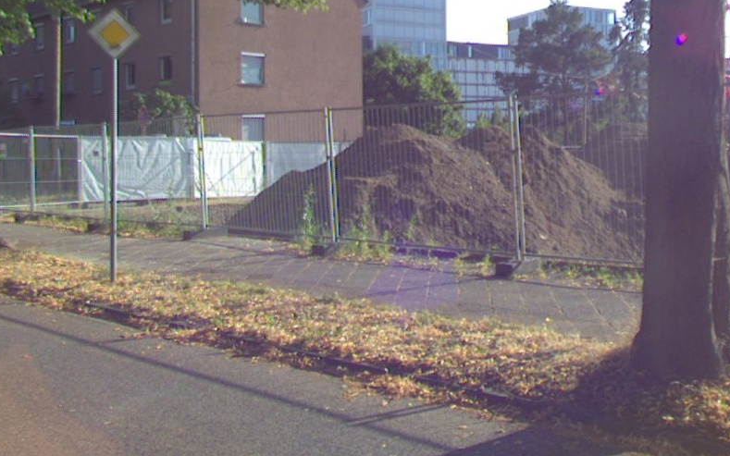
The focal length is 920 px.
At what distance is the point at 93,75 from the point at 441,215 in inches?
1305

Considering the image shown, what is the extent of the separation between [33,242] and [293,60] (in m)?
28.8

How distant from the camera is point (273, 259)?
1299 centimetres

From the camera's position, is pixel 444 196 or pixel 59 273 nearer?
pixel 59 273

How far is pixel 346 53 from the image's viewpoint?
46.5 meters

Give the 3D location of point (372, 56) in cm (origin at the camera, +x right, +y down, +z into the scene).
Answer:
(64, -1317, 7287)

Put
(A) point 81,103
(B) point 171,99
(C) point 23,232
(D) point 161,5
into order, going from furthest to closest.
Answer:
(A) point 81,103 > (D) point 161,5 > (B) point 171,99 > (C) point 23,232

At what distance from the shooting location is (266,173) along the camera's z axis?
32122 mm

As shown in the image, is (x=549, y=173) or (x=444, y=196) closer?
(x=444, y=196)

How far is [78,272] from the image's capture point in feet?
40.3

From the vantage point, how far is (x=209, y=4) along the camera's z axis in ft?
136

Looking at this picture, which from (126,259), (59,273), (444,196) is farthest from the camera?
(444,196)

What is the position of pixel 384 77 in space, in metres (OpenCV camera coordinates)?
(1.56, -11.34, 71.15)

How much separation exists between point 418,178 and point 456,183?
35.3 inches

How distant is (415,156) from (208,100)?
2129cm

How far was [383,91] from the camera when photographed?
2779 inches

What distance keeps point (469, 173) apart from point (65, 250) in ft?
33.2

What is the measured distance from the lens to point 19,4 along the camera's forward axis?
13391 mm

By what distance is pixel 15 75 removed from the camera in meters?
55.8

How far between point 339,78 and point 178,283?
119 ft

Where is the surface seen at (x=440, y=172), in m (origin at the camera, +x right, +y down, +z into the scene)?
(1.83, -1.27, 21.81)

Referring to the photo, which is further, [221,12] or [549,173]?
[221,12]

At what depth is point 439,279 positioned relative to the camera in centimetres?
1039
